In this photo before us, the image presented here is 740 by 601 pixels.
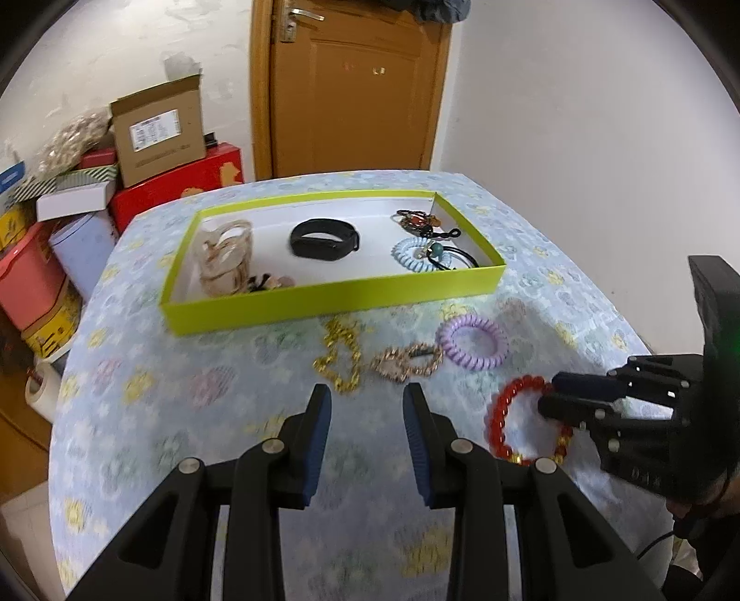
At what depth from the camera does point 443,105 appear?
1.16 m

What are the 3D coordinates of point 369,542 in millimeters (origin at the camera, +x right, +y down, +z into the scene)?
(0, 118, 102)

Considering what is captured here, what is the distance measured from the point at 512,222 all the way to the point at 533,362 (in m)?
0.26

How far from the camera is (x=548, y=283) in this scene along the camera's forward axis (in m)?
0.27

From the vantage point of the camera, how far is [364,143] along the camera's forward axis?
1.06m

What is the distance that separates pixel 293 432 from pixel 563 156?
4.312ft

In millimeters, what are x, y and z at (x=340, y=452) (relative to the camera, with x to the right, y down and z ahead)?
(-16, 82, 137)

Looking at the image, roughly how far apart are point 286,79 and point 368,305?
907mm

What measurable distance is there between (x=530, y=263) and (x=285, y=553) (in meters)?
0.35

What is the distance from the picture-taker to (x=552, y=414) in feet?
0.49

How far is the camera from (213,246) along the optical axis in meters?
0.21

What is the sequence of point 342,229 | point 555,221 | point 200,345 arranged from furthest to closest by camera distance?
point 555,221, point 342,229, point 200,345

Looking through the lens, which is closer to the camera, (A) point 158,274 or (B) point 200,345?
(B) point 200,345

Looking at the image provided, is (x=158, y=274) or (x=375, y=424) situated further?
(x=158, y=274)

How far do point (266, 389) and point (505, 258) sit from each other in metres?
0.28

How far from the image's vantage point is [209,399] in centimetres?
14.9

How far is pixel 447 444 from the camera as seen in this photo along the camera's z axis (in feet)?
0.25

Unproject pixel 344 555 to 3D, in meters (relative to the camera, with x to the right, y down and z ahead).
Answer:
(-0.012, 0.122, 0.096)

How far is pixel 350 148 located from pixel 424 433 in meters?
1.17

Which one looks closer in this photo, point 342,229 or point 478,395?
point 478,395

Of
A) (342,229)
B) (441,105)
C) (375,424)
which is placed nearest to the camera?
(375,424)

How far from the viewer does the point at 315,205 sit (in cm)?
29.9

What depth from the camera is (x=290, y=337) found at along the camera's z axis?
19.2 cm
